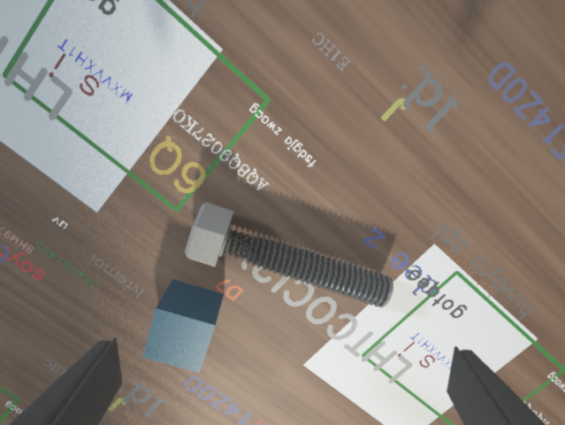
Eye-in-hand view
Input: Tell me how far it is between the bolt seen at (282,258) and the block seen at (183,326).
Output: 53 mm
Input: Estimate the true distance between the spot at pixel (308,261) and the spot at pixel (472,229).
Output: 83 mm
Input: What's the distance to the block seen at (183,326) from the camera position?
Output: 170 mm
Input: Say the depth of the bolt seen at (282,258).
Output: 171 mm
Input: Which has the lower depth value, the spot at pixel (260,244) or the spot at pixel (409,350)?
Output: the spot at pixel (260,244)
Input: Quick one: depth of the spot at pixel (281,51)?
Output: 161 mm
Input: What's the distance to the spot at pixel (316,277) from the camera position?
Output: 173 mm
